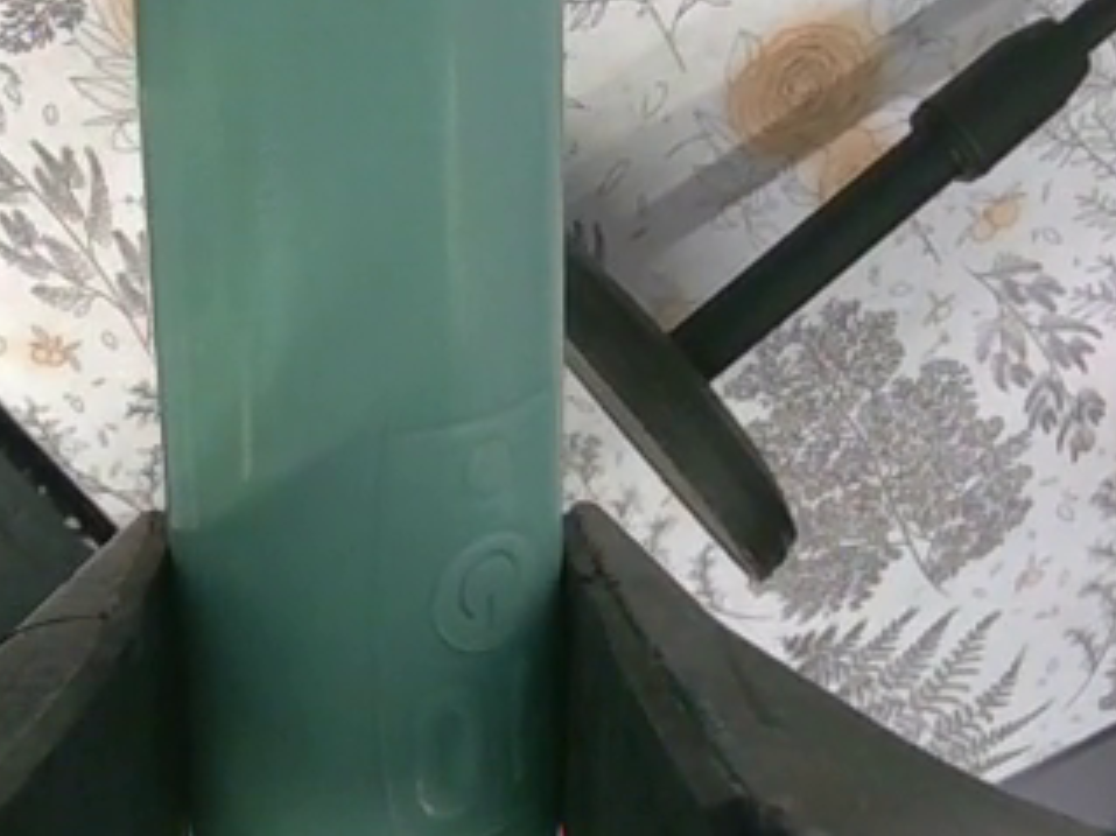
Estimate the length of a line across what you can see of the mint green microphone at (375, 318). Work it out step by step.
Real span ≈ 3.1 cm
Edge pixels: (160, 323), (559, 314)
Span in the image = √((559 − 160)² + (323 − 314)²) = 399 px
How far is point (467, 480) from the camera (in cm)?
11.5
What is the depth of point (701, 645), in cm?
10.0
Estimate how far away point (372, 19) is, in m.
0.10
